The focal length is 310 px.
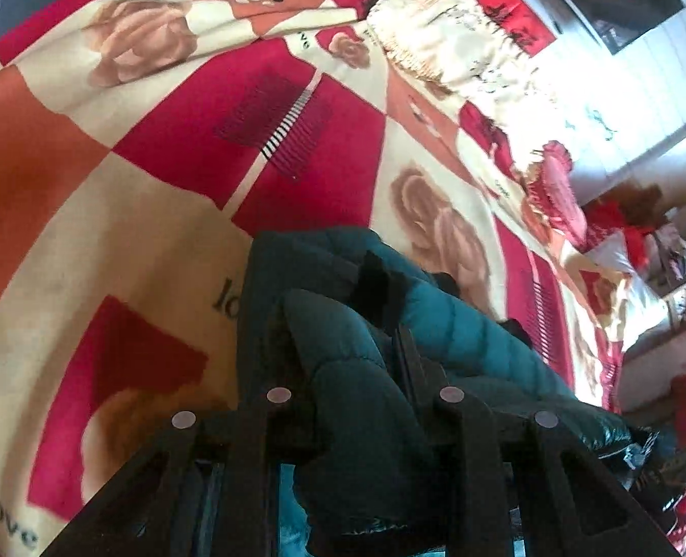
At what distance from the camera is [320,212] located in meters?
0.296

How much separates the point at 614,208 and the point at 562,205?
0.482m

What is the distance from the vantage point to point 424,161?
1.485 feet

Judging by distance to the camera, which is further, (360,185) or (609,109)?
(609,109)

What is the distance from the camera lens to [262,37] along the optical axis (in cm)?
35.2

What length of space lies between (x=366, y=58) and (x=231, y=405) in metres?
0.635

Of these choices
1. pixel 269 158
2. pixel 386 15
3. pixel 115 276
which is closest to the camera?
pixel 115 276

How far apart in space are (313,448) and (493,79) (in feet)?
3.326

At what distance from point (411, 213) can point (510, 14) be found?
94.3 cm

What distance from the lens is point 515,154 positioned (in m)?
0.820

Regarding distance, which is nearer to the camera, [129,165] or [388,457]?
[388,457]

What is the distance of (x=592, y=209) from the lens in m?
1.024

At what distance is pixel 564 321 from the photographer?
528 millimetres

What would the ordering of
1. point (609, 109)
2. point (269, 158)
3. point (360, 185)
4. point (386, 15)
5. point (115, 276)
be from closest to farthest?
point (115, 276)
point (269, 158)
point (360, 185)
point (386, 15)
point (609, 109)

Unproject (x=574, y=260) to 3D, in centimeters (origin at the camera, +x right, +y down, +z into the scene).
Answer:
(73.3, -4.9, 80.2)

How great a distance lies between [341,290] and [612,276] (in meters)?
1.026

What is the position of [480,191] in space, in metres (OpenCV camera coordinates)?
(0.249, -0.157, 0.518)

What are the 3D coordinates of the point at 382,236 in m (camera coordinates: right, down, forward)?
(0.042, -0.045, 0.332)

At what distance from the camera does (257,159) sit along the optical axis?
0.272 meters

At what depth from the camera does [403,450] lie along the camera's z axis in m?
0.071

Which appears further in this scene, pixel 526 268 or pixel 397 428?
pixel 526 268

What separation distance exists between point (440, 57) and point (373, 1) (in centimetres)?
24.6

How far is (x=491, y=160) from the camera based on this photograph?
0.765 metres
